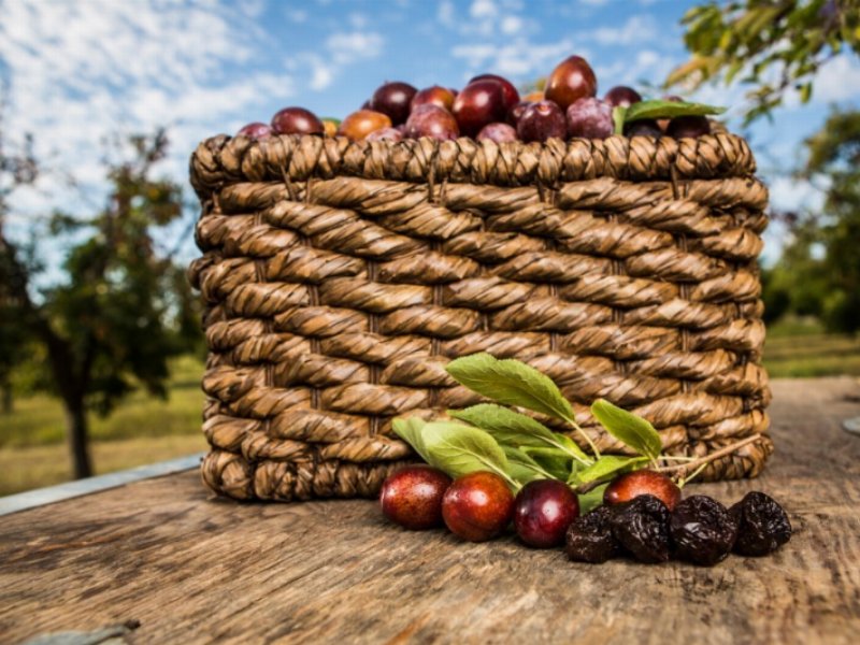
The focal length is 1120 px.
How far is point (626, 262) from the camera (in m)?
0.741
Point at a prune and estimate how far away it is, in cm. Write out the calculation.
Pixel: (702, 530)
Opposite edges: (685, 499), (718, 561)
Span in the image = √((718 − 685)² + (561 − 499)²) = 70 px
True span ≈ 3.6 cm
Distance from the camera = focal length × true span ÷ span in the image = 1120 × 3.6 ÷ 70 = 57.6 cm
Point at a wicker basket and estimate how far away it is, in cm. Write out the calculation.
Pixel: (466, 284)
Opposite edges: (208, 314), (754, 275)
Span in the image = √((754 − 208)² + (314 − 275)²) = 547 px
True span ≈ 35.9 cm
Distance from the camera = focal length × true span ÷ span in the image = 1120 × 35.9 ÷ 547 = 73.5 cm
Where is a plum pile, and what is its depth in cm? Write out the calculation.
Pixel: (486, 111)
Opposite edges: (238, 133), (705, 117)
Span in the image = √((705 − 238)² + (133 − 117)²) = 467 px
True span ≈ 33.5 cm
Distance from the camera = focal length × true span ÷ span in the image = 1120 × 33.5 ÷ 467 = 80.3 cm
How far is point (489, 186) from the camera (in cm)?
73.4
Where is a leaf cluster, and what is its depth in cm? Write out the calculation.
Pixel: (525, 433)
Opposite edges: (398, 418), (660, 453)
Span in the image = √((660 − 398)² + (453 − 418)²) = 264 px
True span ≈ 15.8 cm
Distance from the camera = focal length × true span ÷ span in the image = 1120 × 15.8 ÷ 264 = 67.0 cm
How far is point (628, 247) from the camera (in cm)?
73.6
